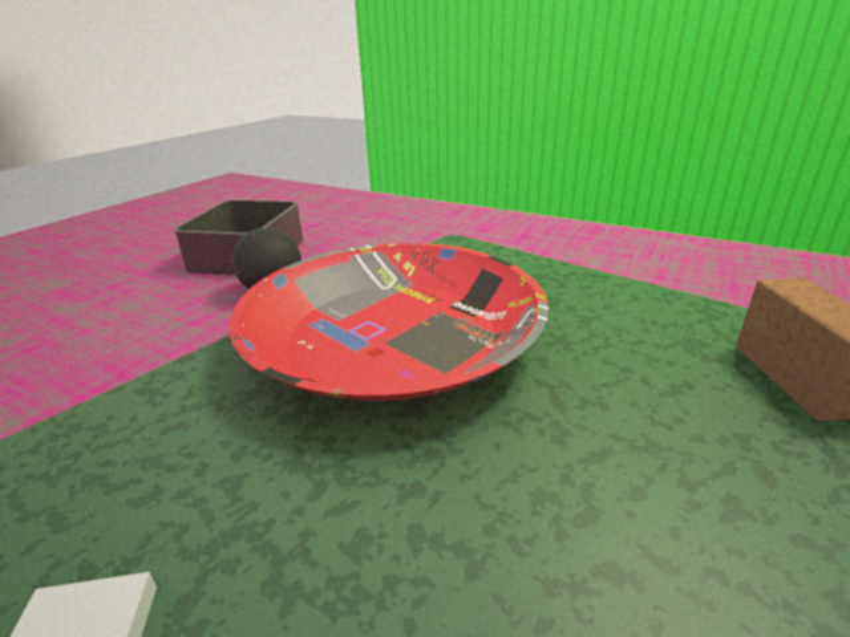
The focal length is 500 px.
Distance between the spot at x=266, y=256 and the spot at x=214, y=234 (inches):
2.5
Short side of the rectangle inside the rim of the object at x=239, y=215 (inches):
2.2
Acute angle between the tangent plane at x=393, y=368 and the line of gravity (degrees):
90
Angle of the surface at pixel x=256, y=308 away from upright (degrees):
43
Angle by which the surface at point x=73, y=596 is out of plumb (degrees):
90
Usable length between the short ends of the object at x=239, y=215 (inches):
2.7
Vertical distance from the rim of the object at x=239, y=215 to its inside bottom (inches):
1.1
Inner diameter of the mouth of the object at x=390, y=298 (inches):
5.5
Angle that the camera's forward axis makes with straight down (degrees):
61
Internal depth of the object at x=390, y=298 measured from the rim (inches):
0.7
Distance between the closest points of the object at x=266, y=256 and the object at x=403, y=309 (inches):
0.2
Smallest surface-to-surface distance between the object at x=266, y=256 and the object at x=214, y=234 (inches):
0.3
